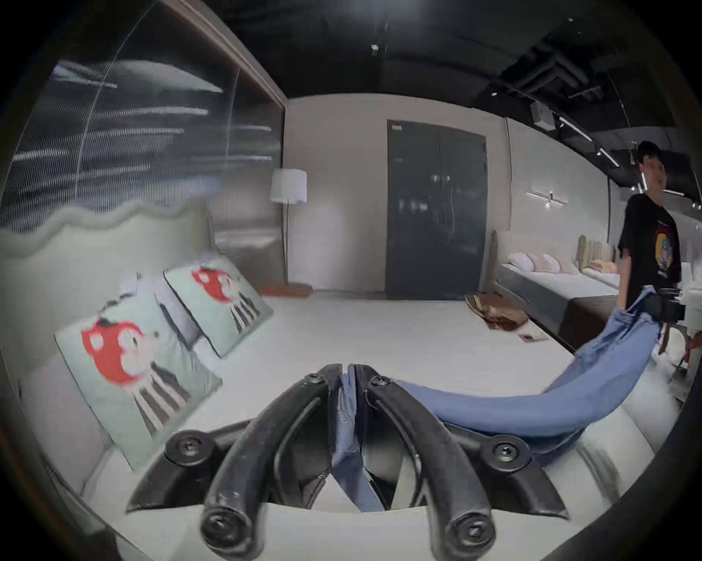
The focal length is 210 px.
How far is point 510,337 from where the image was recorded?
2.462ft

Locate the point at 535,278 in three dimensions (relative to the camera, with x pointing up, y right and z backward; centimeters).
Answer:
(1.9, 206.6, -173.8)

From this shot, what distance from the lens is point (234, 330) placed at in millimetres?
738

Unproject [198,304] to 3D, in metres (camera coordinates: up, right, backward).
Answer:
(-0.093, -0.595, -0.664)

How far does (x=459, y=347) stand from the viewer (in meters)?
0.728

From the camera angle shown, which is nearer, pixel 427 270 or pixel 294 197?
pixel 294 197

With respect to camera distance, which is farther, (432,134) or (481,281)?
(481,281)

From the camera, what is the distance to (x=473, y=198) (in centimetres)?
241.1

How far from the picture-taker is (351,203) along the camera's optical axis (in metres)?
2.529

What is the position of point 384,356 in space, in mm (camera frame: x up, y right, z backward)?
(-272, 118, -702)

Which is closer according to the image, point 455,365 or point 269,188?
point 455,365

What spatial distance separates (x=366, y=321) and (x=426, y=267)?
2.069 meters

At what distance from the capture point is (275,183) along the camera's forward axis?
5.758ft

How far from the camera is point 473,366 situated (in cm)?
61.4

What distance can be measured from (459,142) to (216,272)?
3101mm

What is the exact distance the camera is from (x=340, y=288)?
2.841 meters

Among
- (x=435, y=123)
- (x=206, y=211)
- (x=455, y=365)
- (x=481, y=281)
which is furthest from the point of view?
(x=481, y=281)

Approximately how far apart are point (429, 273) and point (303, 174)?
6.693 feet

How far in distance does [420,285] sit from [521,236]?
1.708m

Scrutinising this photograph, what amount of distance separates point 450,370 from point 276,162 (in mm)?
2740

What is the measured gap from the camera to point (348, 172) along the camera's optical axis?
2418 mm

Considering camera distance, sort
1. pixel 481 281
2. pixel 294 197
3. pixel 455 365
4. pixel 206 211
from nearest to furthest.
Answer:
1. pixel 455 365
2. pixel 206 211
3. pixel 294 197
4. pixel 481 281

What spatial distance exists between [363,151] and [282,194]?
1283 millimetres
